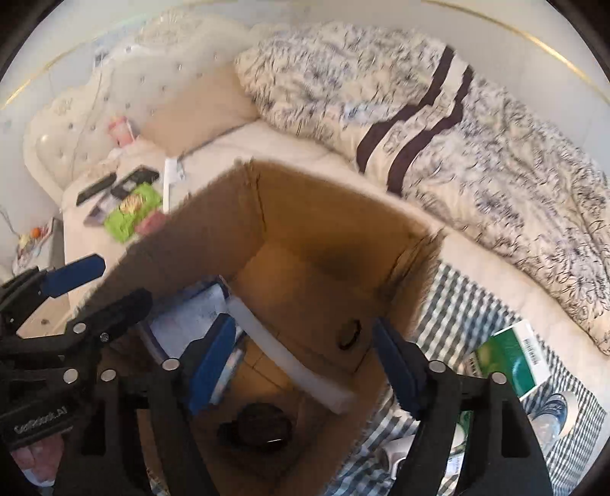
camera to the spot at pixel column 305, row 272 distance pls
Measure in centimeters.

32.5 centimeters

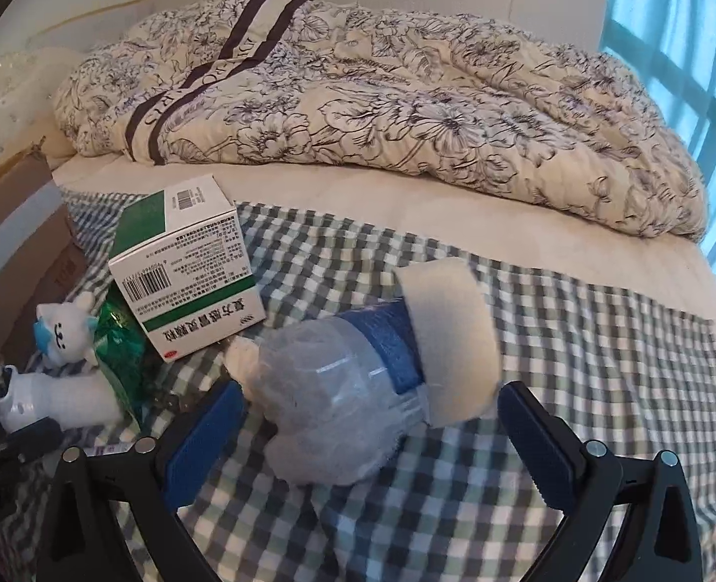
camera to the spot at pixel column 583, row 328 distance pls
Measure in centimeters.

19.2 centimeters

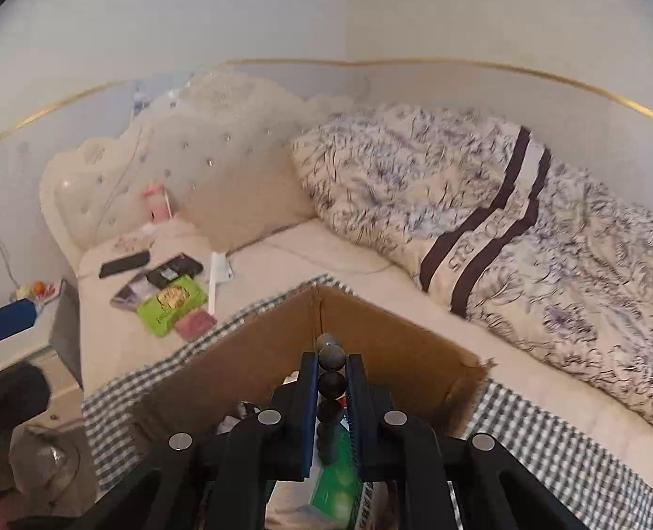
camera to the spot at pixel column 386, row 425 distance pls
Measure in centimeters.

7.1 centimeters

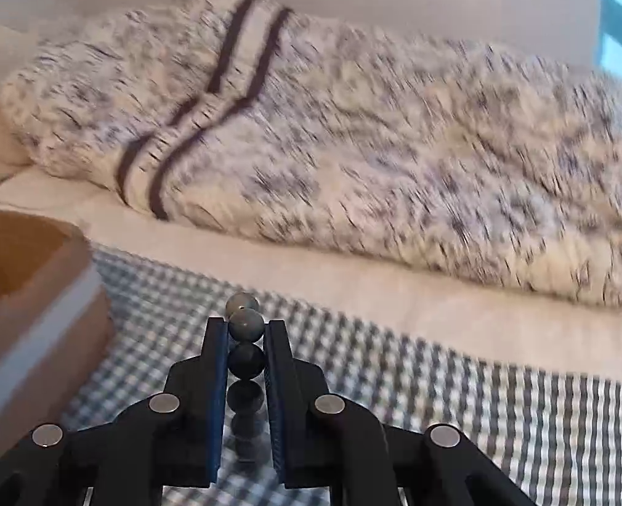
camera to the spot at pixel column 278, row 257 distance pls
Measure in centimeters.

52.4 centimeters

